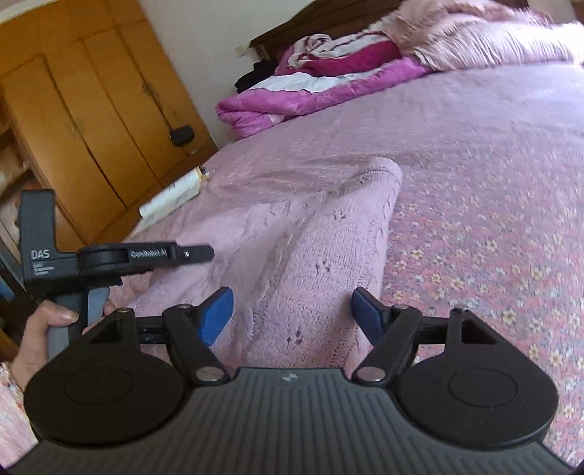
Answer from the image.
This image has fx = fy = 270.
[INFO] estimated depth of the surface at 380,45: 110 centimeters.
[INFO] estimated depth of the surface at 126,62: 174 centimeters.
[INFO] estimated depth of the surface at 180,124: 225 centimeters.
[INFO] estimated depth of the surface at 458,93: 54 centimeters.
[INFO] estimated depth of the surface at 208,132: 253 centimeters.
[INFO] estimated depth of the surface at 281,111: 109 centimeters.
